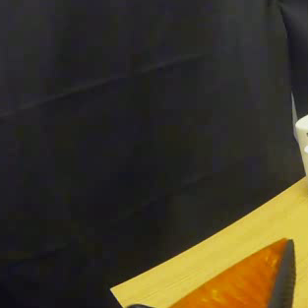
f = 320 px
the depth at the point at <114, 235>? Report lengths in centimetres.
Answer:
About 76.7 centimetres.
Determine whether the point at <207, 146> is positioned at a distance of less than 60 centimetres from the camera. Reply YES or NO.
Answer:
NO.
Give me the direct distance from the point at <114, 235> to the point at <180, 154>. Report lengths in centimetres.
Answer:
About 28.5 centimetres.
